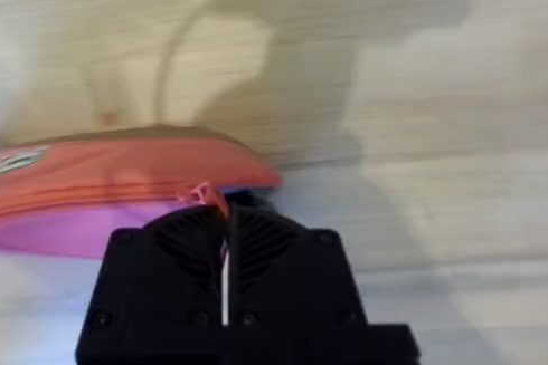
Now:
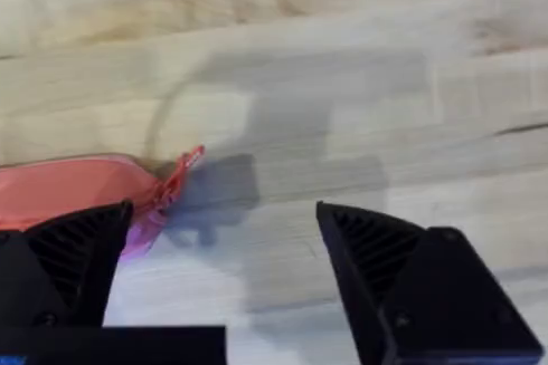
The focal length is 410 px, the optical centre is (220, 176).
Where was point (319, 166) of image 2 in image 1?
[451, 125]
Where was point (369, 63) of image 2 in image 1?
[530, 6]
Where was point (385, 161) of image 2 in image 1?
[528, 121]
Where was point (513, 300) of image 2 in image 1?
out of view
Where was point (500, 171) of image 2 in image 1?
out of view
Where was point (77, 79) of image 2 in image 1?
[193, 20]
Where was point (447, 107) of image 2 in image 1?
out of view
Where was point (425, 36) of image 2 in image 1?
out of view
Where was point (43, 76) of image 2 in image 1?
[155, 15]
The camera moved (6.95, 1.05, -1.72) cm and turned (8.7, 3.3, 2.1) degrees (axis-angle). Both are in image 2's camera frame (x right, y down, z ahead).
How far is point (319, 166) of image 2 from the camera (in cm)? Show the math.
In image 1: (451, 125)
Lens distortion: small
Corrected for the turn = (451, 125) rotated by (-8.7, -3.3, -2.1) degrees = (418, 180)
Parallax in x = 418 − 319 = 99 px
Pixels from centre = 418 − 220 = 198 px
Depth = (focal length × move right − pixels from centre × move ahead) ÷ parallax = (410 × 6.95 − 198 × (-1.72)) ÷ 99 = (2849.5 − (-340.56)) ÷ 99 = 3190.06 ÷ 99 = 32.2 cm
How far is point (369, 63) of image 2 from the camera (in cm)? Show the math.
In image 1: (530, 6)
Lens distortion: small
Corrected for the turn = (530, 6) rotated by (-8.7, -3.3, -2.1) degrees = (476, 70)
Parallax in x = 476 − 369 = 107 px
Pixels from centre = 476 − 220 = 256 px
Depth = (focal length × move right − pixels from centre × move ahead) ÷ parallax = (410 × 6.95 − 256 × (-1.72)) ÷ 107 = (2849.5 − (-440.32)) ÷ 107 = 3289.82 ÷ 107 = 30.7 cm
